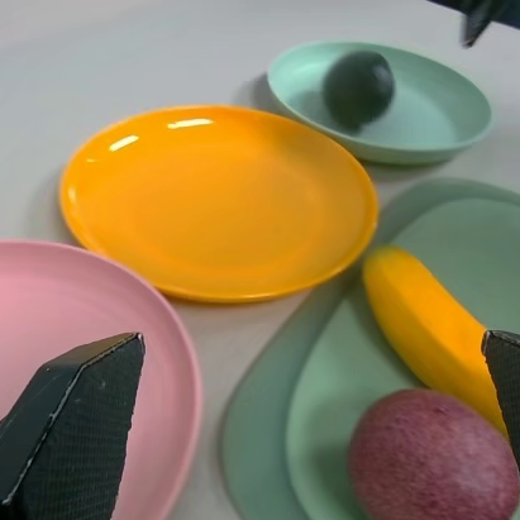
Grasp planning: width of the avocado at <357, 86>? It's about 2.2 inches across.
Distance between the mint green plate at <440, 120> and the avocado at <357, 86> please Approximately 3.8 inches.
Camera distance of the avocado at <357, 86>? The avocado at <357, 86> sits about 14.9 inches away.
